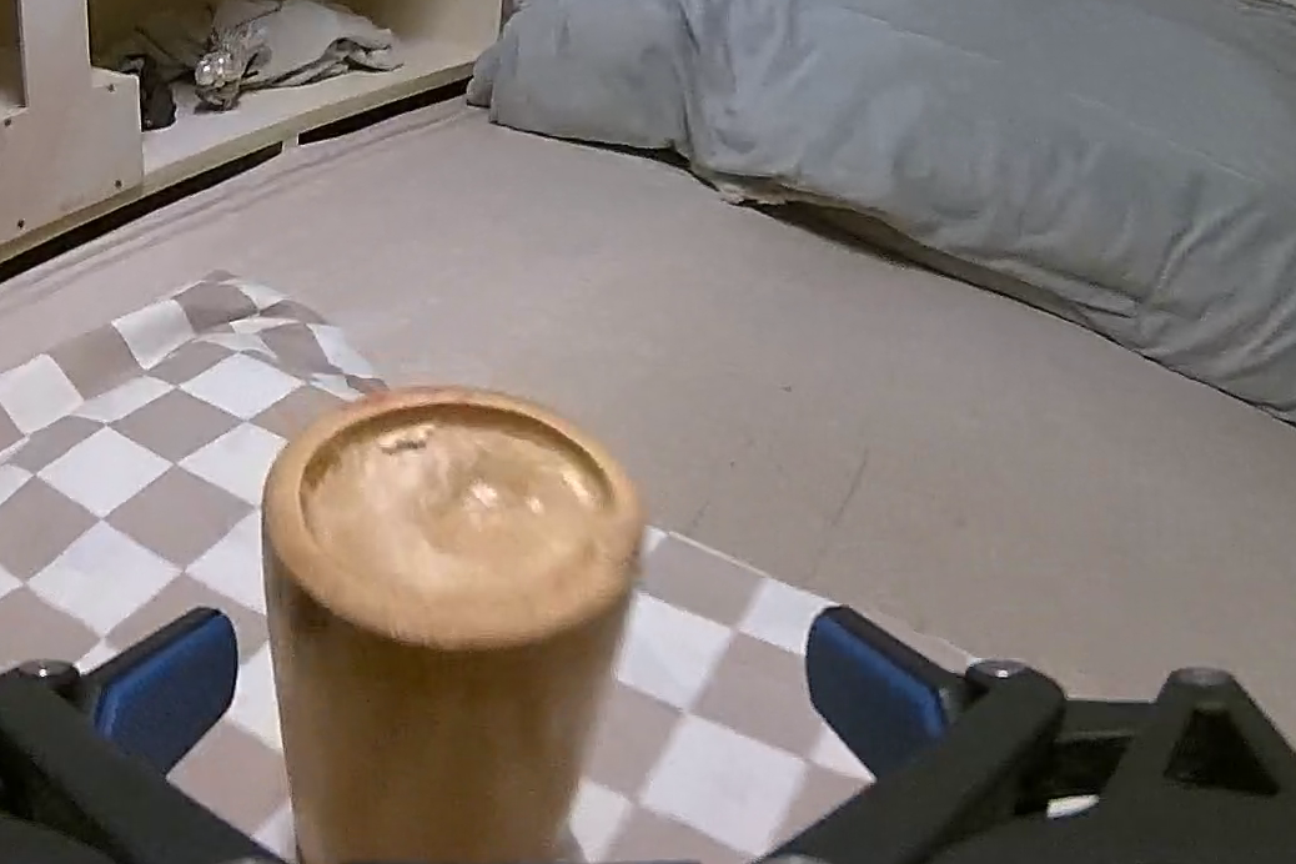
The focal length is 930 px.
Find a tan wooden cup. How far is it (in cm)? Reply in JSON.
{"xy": [450, 536], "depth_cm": 15.6}
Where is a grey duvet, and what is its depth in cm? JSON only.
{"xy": [1068, 103], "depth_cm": 70.2}
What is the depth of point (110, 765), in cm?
6.7
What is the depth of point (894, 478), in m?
0.518
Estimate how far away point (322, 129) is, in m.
0.803
